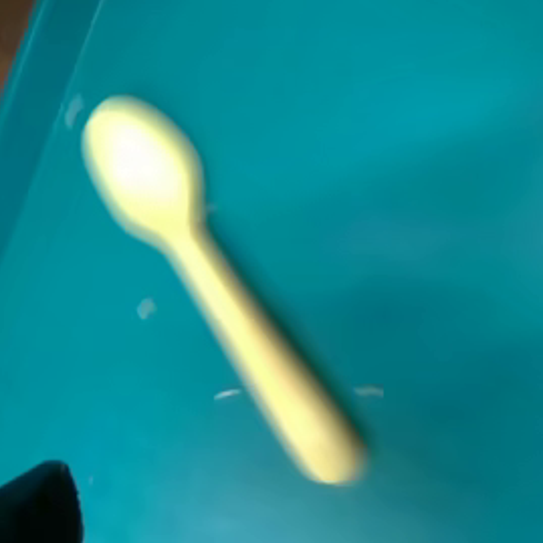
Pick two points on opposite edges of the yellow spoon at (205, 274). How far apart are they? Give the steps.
Physical span: about 15.9 cm
Opposite edges: (107, 102), (323, 481)
Span in pixels = sqrt((323 - 107)^2 + (481 - 102)^2) = 436 px
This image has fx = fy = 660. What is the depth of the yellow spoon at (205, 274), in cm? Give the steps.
Depth = focal length * physical span / span in pixels = 660 * 15.9 / 436 = 24.1 cm
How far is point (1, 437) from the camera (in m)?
0.268
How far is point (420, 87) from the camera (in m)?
0.229
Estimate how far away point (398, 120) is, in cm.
23.1
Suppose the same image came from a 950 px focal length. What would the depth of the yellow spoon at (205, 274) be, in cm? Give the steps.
Depth = focal length * physical span / span in pixels = 950 * 15.9 / 436 = 34.6 cm
